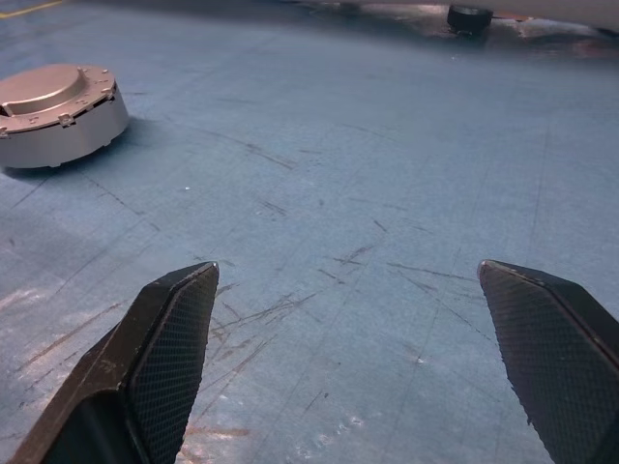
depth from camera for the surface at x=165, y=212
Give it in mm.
232 millimetres
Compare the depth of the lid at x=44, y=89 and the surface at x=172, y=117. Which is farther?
the surface at x=172, y=117
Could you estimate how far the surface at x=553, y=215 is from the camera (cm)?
21.5 centimetres
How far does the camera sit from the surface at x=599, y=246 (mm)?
196 millimetres
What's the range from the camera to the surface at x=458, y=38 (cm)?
44.6 centimetres
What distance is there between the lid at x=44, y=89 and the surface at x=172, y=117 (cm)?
9.9 centimetres
